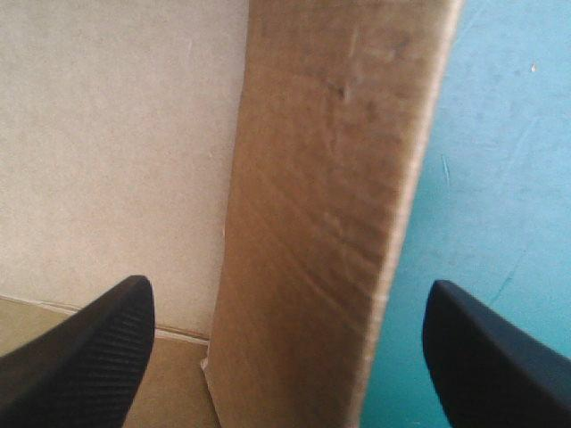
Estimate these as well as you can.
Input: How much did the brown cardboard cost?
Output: The photo can't show what the cardboard cost.
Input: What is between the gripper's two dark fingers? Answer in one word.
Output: Cardboard
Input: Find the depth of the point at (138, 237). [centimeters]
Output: 20.3 cm
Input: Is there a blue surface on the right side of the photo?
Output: Yes, there is a blue surface on the right side.
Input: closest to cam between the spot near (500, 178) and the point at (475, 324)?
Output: The point at (475, 324)
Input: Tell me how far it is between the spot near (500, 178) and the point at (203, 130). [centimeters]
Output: 12.1 cm
